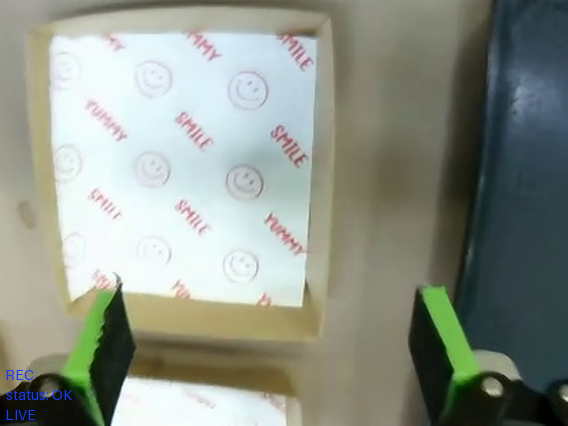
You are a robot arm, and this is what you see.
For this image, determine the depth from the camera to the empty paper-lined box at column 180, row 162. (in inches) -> 10 inches.
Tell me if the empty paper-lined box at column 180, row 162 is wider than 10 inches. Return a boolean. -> False
